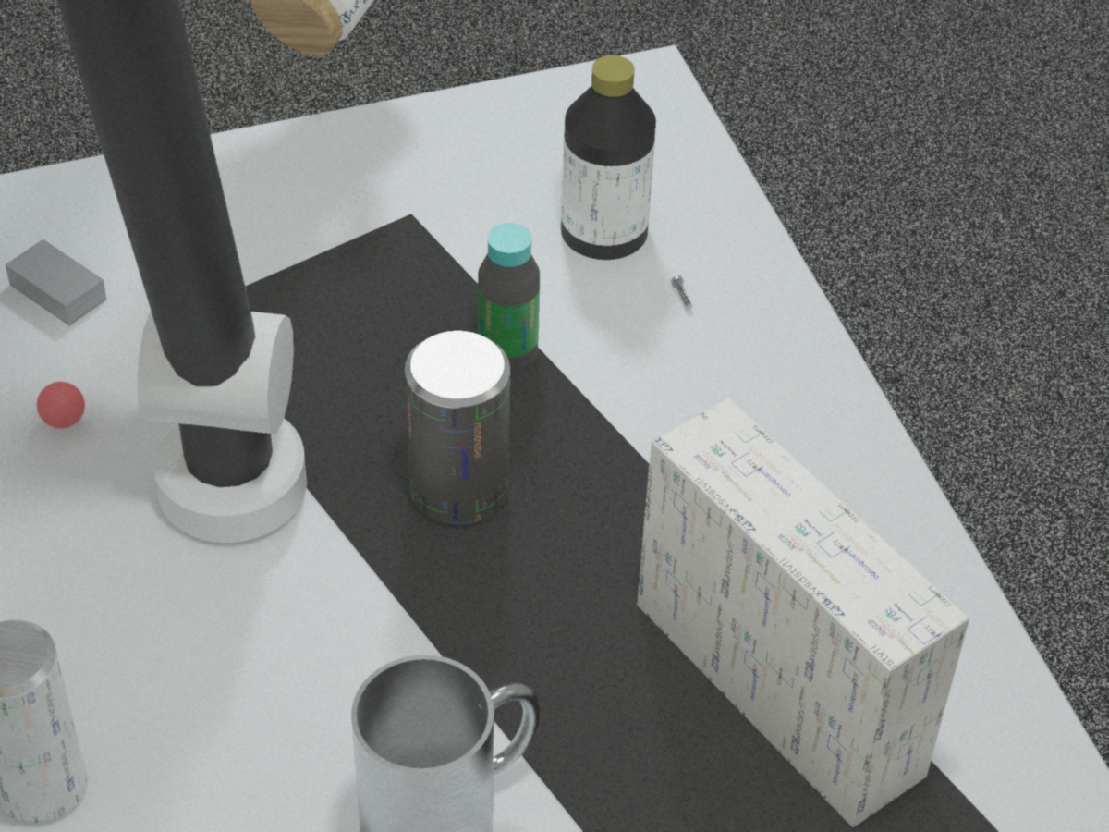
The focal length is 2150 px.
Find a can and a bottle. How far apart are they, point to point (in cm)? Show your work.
Can: pixel (457, 427), depth ≈ 133.9 cm
Bottle: pixel (607, 165), depth ≈ 152.4 cm
Offset across the image ≈ 21.0 cm
Depth offset = 152.4 - 133.9 = 18.5 cm
Straight-line distance = sqrt(offset across the image^2 + depth offset^2) = sqrt(21.0^2 + 18.5^2) = 28.0 cm
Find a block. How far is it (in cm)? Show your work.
Pixel: (55, 282)
Opposite edges: (19, 256), (94, 308)
Span in pixels = sqrt((94 - 19)^2 + (308 - 256)^2) = 91 px
Actual span ≈ 6.9 cm
Distance = focal length * actual span / span in pixels = 2150 * 6.9 / 91 = 163.0 cm
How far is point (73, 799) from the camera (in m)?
1.253
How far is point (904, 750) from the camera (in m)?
1.238
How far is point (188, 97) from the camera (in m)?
1.092
